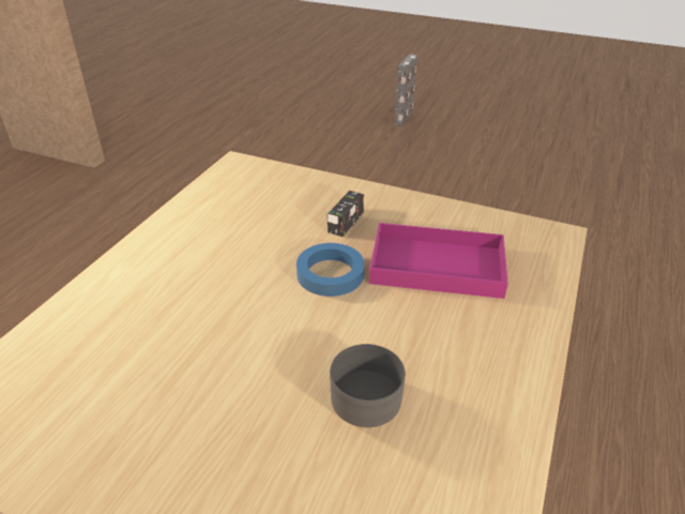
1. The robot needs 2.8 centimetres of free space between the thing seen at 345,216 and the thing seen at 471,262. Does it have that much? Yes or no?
Yes
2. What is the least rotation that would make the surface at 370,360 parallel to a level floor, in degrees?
About 89 deg
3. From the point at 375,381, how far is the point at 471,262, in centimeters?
About 31.3 centimetres
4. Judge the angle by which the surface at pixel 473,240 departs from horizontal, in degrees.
About 89 deg
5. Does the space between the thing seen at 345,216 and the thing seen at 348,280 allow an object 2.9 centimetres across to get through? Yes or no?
Yes
